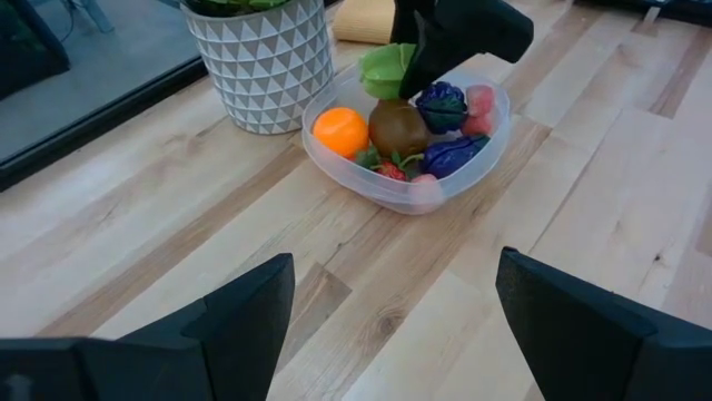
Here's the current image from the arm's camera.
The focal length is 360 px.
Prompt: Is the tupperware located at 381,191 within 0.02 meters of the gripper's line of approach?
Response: No.

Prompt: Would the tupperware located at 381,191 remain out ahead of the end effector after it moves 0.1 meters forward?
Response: Yes.

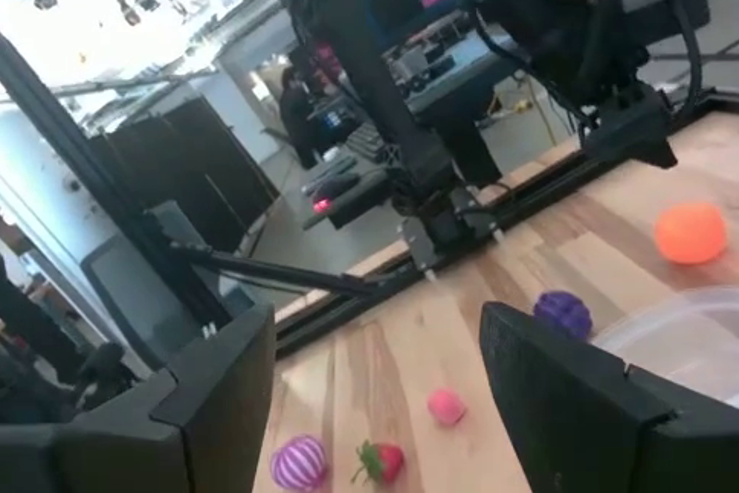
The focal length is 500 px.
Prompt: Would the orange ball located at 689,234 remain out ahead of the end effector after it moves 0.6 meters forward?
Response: No.

